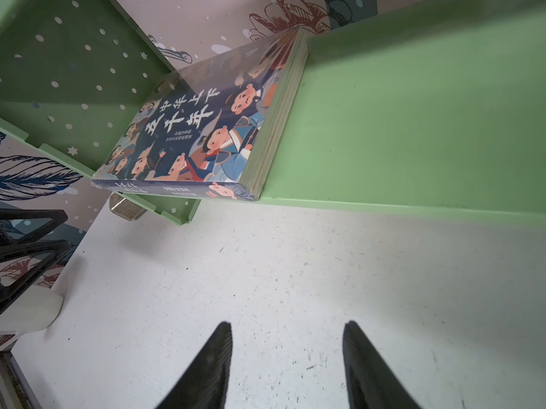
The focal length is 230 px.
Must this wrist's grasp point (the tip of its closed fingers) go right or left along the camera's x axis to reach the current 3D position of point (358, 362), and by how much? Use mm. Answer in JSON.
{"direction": "right", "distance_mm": 23}

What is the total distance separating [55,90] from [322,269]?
1.159 feet

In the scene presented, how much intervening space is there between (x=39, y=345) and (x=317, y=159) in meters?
0.614

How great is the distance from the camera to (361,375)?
0.071 metres

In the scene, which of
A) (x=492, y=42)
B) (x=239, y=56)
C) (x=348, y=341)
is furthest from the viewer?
(x=239, y=56)

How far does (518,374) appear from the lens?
0.157m

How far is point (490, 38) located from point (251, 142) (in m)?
0.176

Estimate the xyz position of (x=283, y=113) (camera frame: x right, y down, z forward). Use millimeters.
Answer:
(10, -75, 201)

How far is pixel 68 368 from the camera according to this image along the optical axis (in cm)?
39.0

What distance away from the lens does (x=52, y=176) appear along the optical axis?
1.902 feet

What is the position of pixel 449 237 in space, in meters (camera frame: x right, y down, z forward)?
(0.173, 0.030, 0.214)

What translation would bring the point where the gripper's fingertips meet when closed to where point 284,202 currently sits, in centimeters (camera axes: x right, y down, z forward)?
(0.4, -5.0, 7.8)

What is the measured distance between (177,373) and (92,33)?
0.402 metres

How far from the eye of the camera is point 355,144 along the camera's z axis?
0.159 m

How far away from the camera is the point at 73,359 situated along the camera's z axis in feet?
1.294

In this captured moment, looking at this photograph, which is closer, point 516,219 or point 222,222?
point 516,219

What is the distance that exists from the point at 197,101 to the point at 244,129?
10.2cm

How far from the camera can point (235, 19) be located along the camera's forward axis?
50.6 centimetres

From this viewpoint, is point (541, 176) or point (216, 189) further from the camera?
point (216, 189)

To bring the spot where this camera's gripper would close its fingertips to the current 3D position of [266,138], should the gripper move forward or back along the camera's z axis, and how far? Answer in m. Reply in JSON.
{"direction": "forward", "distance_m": 0.087}

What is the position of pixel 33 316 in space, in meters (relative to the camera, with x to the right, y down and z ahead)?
(-0.427, 0.187, 0.443)

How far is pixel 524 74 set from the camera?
12.4 cm

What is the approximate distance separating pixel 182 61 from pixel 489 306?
0.793 metres

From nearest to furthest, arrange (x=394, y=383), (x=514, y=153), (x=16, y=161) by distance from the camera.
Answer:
1. (x=394, y=383)
2. (x=514, y=153)
3. (x=16, y=161)

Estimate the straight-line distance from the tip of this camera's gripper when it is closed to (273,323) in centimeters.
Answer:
18.3

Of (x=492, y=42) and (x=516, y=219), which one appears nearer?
(x=516, y=219)

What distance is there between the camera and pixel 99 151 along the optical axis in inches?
11.96
